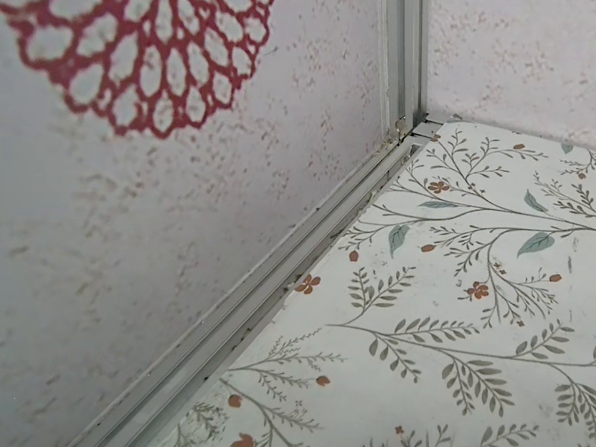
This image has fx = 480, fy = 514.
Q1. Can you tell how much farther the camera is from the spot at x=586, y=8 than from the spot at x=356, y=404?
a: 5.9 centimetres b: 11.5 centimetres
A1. b

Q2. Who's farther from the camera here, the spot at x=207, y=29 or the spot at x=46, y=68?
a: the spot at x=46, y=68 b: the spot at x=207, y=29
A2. b

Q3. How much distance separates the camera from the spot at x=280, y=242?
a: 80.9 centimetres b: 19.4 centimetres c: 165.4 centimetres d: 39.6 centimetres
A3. d

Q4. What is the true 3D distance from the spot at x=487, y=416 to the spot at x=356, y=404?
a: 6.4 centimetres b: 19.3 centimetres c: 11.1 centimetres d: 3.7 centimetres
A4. a

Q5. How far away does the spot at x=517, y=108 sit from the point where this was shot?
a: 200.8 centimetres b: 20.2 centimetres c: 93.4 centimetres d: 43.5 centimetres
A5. d

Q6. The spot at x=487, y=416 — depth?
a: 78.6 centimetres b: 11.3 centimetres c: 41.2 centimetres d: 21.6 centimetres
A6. d

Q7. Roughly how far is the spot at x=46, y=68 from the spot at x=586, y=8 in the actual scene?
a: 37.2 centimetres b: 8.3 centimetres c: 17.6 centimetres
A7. a

